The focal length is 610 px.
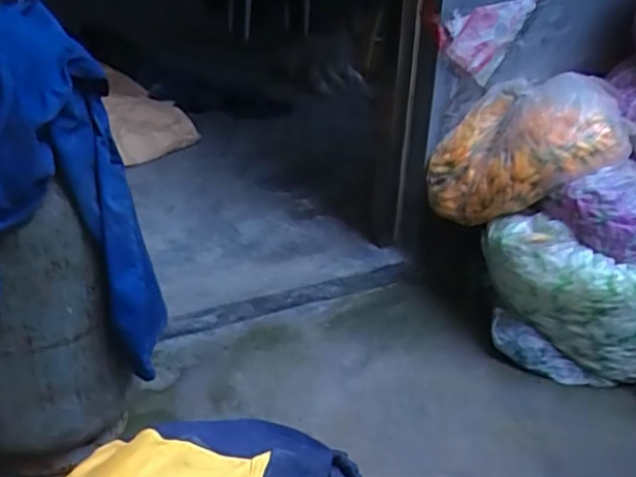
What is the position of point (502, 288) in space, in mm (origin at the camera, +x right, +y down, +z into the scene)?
(400, 109, 1324)

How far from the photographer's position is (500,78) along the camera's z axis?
147.0 centimetres

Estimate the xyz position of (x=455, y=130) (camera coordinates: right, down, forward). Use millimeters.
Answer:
(314, -246, 1391)

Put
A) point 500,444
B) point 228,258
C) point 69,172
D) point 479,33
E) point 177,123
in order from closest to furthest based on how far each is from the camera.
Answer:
point 69,172, point 500,444, point 479,33, point 228,258, point 177,123

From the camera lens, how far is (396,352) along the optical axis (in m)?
1.320

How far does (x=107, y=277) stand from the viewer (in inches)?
33.53

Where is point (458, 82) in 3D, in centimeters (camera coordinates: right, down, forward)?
(32.2, -35.8, 139.5)

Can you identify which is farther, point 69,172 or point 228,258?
point 228,258

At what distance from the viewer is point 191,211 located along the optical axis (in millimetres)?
1734

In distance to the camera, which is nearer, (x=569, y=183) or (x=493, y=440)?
(x=493, y=440)

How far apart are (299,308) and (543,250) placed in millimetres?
558

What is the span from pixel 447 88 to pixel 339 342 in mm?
635

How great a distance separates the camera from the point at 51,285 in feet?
2.628

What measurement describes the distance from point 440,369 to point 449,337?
0.116 metres

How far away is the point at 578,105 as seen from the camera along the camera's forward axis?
48.56 inches

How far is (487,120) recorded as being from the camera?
53.58 inches

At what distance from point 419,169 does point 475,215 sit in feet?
1.033

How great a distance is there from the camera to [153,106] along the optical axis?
87.24 inches

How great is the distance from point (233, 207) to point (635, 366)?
1.072 m

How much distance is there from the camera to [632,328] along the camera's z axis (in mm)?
1185

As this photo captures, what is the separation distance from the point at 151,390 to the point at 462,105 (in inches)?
36.96

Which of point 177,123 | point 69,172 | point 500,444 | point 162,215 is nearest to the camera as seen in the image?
point 69,172

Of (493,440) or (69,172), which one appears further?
(493,440)
